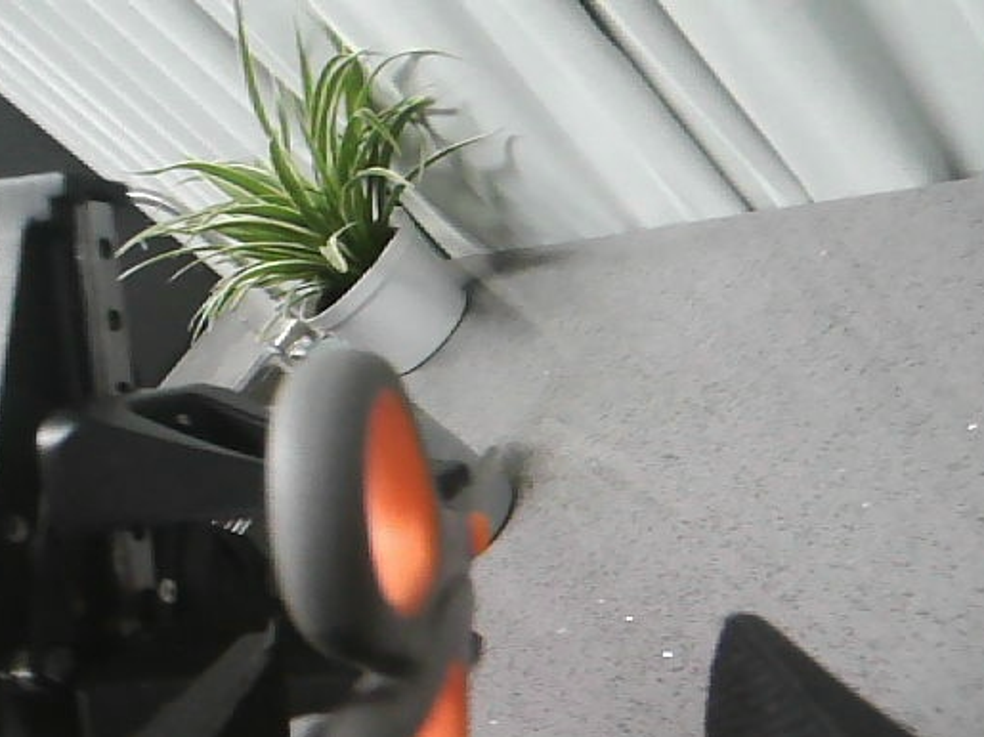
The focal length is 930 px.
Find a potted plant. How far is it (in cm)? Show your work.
Pixel: (308, 228)
Edges: (285, 314), (348, 51)
Apparent size = √((348 − 285)² + (314 − 51)²) = 270 px
Actual size ≈ 31.4 cm
Depth = focal length × actual size ÷ apparent size = 930 × 31.4 ÷ 270 = 108.2 cm
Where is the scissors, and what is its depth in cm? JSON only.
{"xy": [371, 554], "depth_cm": 11.0}
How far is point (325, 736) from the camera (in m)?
0.10
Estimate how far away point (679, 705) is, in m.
0.51
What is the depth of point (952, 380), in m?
0.53
